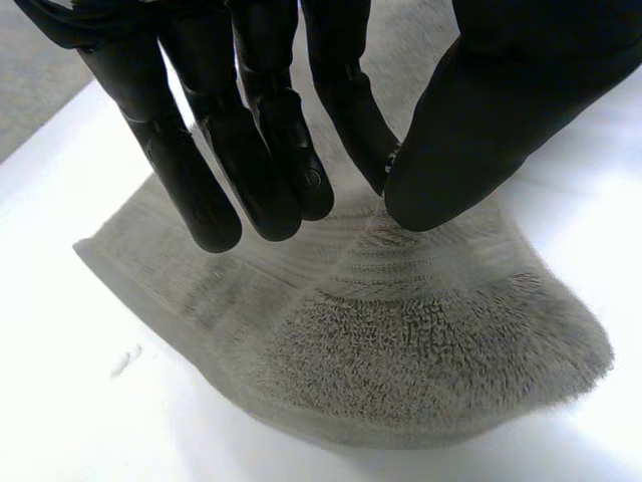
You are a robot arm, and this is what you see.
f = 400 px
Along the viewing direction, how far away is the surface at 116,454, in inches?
Maybe 8.7 inches.
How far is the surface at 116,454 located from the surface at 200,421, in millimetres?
Just about 55 millimetres.
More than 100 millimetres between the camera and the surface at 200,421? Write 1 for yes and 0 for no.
1
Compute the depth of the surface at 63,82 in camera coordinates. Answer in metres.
That's 0.636 metres.
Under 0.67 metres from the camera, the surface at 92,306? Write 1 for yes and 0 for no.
1
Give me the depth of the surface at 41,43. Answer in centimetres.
Roughly 60.1 centimetres from the viewpoint.
